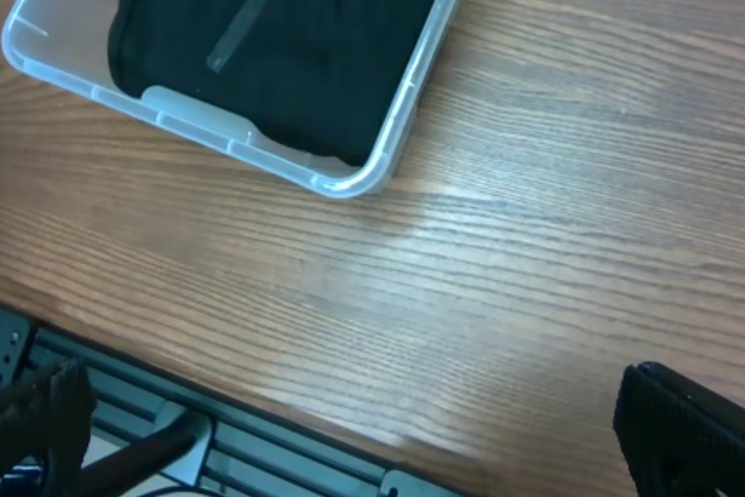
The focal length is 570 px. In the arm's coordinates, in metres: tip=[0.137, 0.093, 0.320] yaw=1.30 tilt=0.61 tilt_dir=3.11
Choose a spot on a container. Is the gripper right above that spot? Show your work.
Container: at (58, 21)
Spot straight below the gripper: (429, 303)
Error right in the image ≈ -0.253 m
Error up in the image ≈ 0.197 m
Image right, in the arm's axes = (cos(yaw), sin(yaw)) = (cos(1.30), sin(1.30)) = (0.267, 0.964)
Image up, in the arm's axes = (-sin(yaw), cos(yaw)) = (-0.964, 0.267)
Move = error right · image right + error up · image up = -0.253 · (0.267, 0.964) + 0.197 · (-0.964, 0.267) = (-0.257, -0.191) m
Goal = tip + move = (0.137, 0.093) + (-0.257, -0.191) = (-0.120, -0.098) m
Distance to move = √((-0.257)² + (-0.191)²) = 0.320 m
Lined up (within 0.02 m)? 0.320 ≥ 0.02, so no
